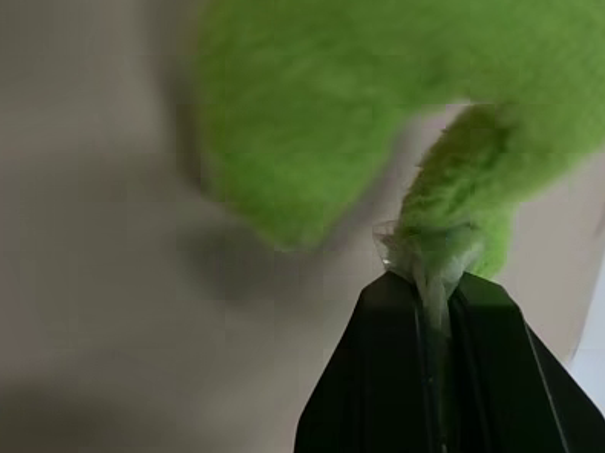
Query: Check whether the distance from the camera to the surface at (455, 190) exceeds 13 cm. True or false?
Result: False.
Query: What distance is there between the green plush keychain @ (418, 72) and the surface at (470, 273) (cm)? Reply in plain English.
Result: Roughly 3 cm.
Query: Depth reading at the green plush keychain @ (418, 72) (cm)? Reply in plain English.
Result: The camera is 7 cm from the green plush keychain @ (418, 72).
Query: What distance separates the surface at (581, 420) from the camera (cm)? Reply in plain English.
Result: Estimated at 6 cm.
Query: Looking at this photo, what's the depth of the surface at (484, 74) (cm)? Reply in plain English.
Result: Estimated at 7 cm.
